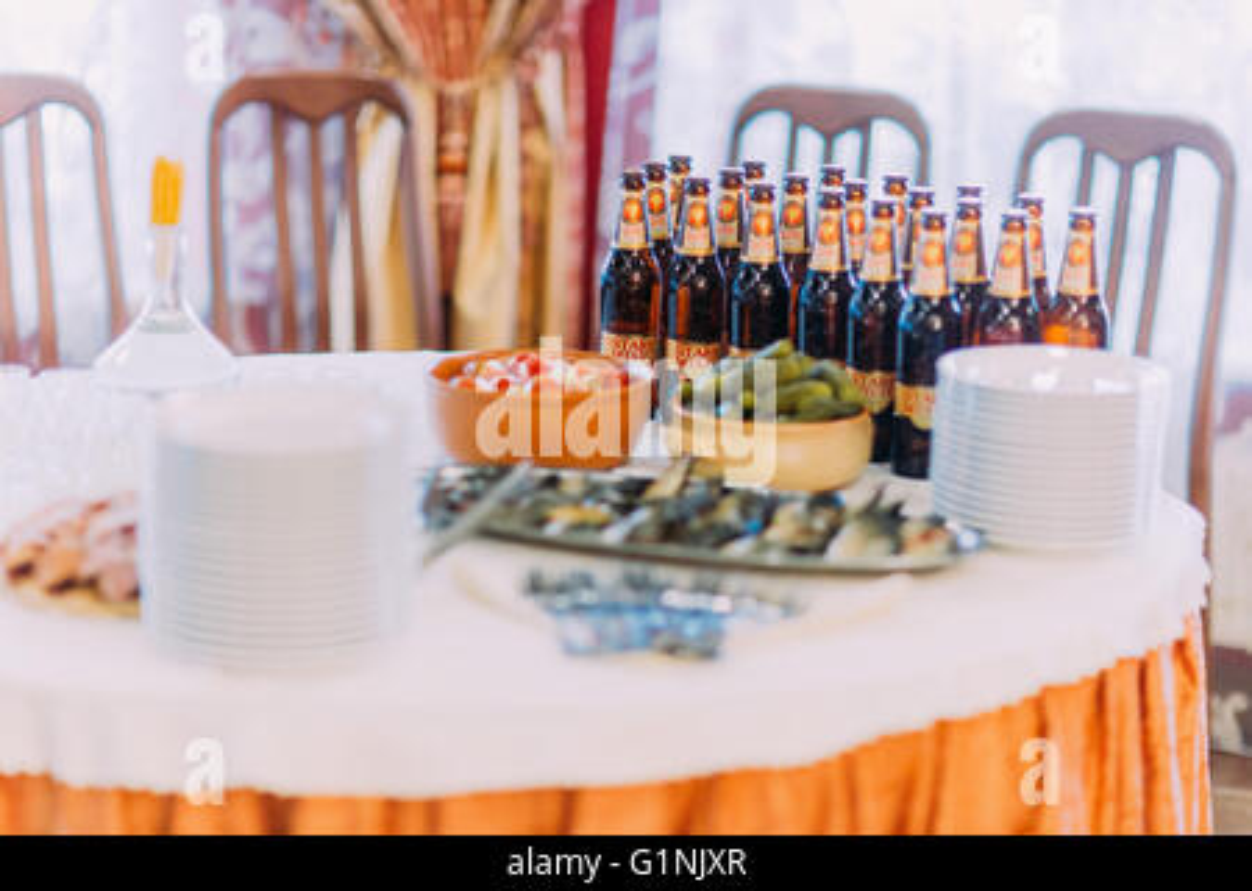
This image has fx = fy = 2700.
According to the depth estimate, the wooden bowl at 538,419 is 240 centimeters from the camera.
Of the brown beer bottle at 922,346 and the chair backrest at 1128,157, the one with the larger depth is the chair backrest.
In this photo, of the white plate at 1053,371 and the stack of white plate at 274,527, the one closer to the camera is the stack of white plate.
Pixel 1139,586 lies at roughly 220 centimeters from the camera.
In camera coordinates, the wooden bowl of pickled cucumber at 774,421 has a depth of 239 centimeters.
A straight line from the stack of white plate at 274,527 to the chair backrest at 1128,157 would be 158 centimeters long.
